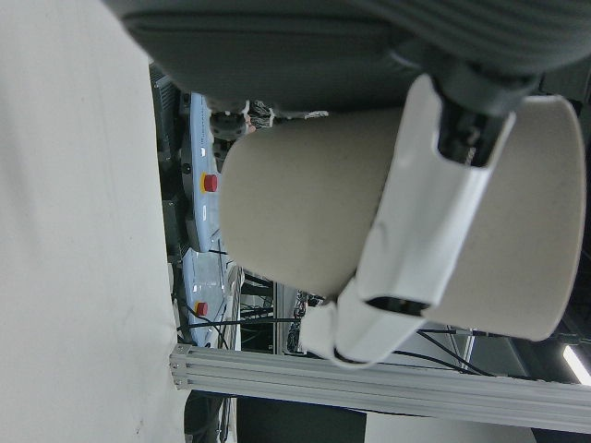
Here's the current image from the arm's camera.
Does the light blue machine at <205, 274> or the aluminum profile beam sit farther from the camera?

light blue machine

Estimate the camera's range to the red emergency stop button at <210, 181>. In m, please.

0.69

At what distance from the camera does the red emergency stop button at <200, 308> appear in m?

0.90

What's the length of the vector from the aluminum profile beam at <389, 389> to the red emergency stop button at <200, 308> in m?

0.45

